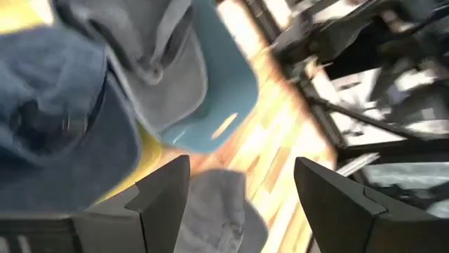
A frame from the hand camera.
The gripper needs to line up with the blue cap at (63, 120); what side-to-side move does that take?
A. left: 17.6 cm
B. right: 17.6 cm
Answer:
A
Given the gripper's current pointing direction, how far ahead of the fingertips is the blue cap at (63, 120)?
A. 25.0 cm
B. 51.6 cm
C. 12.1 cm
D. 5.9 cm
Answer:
C
